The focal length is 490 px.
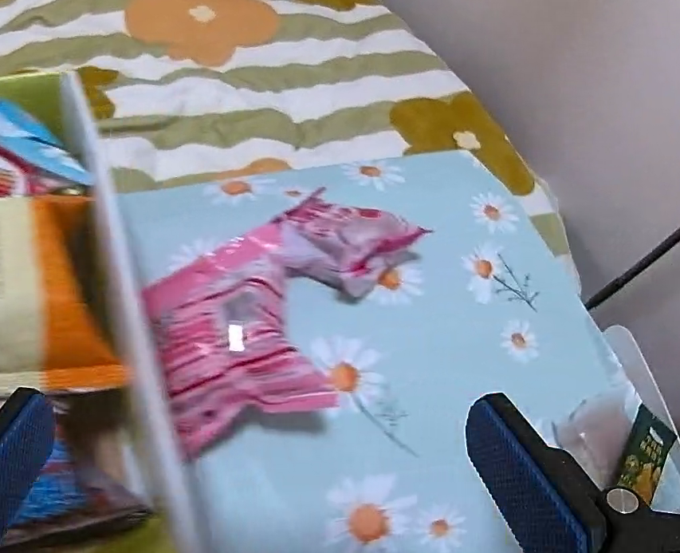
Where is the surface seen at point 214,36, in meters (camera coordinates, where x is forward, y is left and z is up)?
(0.821, 0.224, 0.452)

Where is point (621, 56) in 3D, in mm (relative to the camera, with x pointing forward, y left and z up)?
(733, -537, 390)

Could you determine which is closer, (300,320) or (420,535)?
(420,535)

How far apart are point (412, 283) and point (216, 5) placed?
2.537 ft

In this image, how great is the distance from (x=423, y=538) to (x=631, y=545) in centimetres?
26.6

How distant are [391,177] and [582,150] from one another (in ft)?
1.987

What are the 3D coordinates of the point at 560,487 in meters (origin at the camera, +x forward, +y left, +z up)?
(0.076, -0.041, -0.037)

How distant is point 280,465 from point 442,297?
0.196m

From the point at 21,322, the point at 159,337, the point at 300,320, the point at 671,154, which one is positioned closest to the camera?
the point at 21,322

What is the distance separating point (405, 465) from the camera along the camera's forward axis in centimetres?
31.8

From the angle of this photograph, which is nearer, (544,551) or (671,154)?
(544,551)

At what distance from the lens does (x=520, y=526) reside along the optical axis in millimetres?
84

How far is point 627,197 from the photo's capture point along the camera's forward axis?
807mm

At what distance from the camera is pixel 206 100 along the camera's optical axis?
72.4 cm

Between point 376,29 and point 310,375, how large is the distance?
94.9 centimetres

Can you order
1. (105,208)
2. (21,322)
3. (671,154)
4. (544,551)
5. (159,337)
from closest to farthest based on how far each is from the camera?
1. (544,551)
2. (21,322)
3. (105,208)
4. (159,337)
5. (671,154)

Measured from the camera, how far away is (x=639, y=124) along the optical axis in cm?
74.5

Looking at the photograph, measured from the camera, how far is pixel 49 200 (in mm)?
215

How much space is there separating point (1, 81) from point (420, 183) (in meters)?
0.386

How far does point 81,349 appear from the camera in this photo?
0.671 feet

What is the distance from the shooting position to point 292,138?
74.6cm

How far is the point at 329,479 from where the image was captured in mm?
298

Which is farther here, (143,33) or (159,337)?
(143,33)
